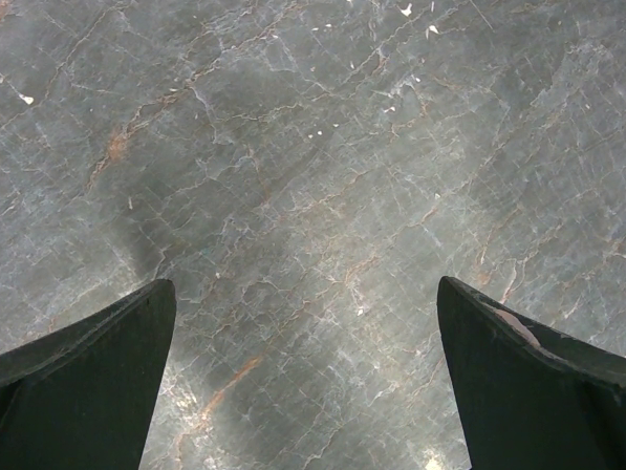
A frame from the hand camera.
<question>Determine whether the point at (x=44, y=351) or the point at (x=34, y=12) is closer to the camera.</question>
<answer>point at (x=44, y=351)</answer>
<question>What's the camera depth reading for the point at (x=103, y=99)? Measure in mm.</question>
<answer>281</answer>
<question>Depth reading at the point at (x=298, y=401)? Measure in mm.</question>
<answer>321</answer>
